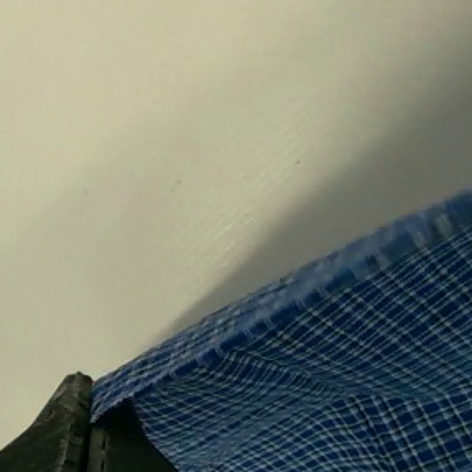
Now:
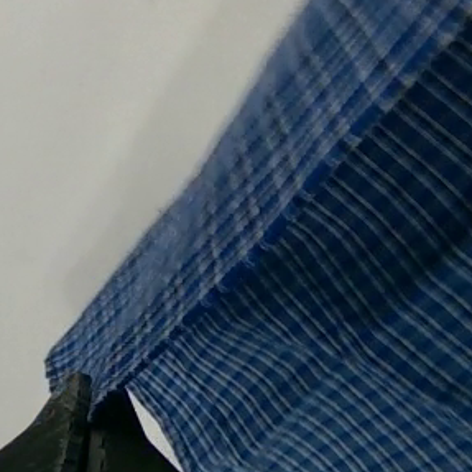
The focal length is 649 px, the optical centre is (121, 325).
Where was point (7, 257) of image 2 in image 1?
[85, 321]
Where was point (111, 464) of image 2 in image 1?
on the gripper
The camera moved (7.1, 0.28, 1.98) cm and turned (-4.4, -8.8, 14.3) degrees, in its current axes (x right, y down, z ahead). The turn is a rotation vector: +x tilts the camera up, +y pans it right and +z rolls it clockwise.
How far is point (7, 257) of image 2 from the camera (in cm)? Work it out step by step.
Match in image 1: (85, 321)
Lens distortion: small
With the camera's turn undone = (85, 321) rotated by (4.4, 8.8, -14.3) degrees = (178, 268)
Shift in x = 178 - 7 = 171 px
Pixels from centre = 178 - 121 = 57 px
Depth = (focal length × move right - pixels from centre × move ahead) / shift = (649 × 7.1 - 57 × 1.98) / 171 = (4607.9 - 112.86) / 171 = 4495.04 / 171 = 26.3 cm
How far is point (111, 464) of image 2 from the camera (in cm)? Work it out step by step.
Match in image 1: it moves with the camera, so can't triangulate
Estimated depth ≈ 9.3 cm
